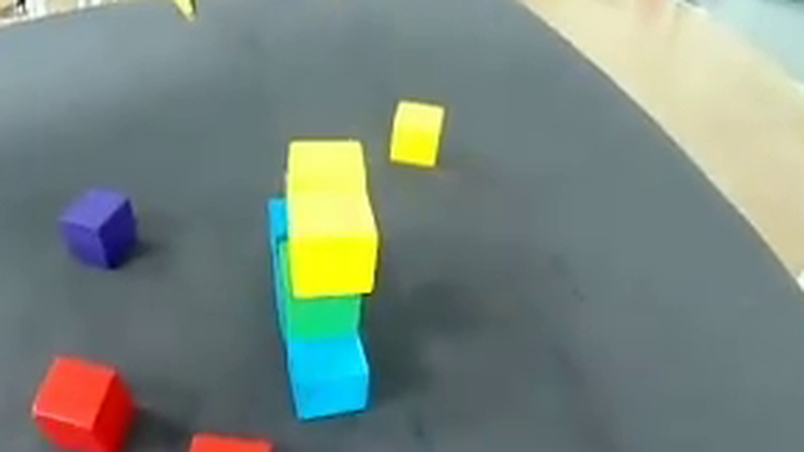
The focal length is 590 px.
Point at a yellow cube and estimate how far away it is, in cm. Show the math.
Position in the image: (330, 219)
Edges: (333, 193), (333, 294)
Span in pixels = 294 − 193 = 101 px
True span ≈ 3.7 cm
Distance from the camera = focal length × true span / span in pixels = 590 × 3.7 / 101 = 21.6 cm
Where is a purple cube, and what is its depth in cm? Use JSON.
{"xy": [99, 219], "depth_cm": 28.4}
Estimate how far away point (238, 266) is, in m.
0.311
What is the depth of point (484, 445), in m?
0.250
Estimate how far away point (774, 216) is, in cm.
181.0
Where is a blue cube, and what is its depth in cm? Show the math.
Position in the image: (330, 369)
Edges: (292, 380), (367, 372)
Span in pixels = √((367 − 292)² + (380 − 372)²) = 75 px
True span ≈ 3.1 cm
Distance from the camera = focal length × true span / span in pixels = 590 × 3.1 / 75 = 24.4 cm
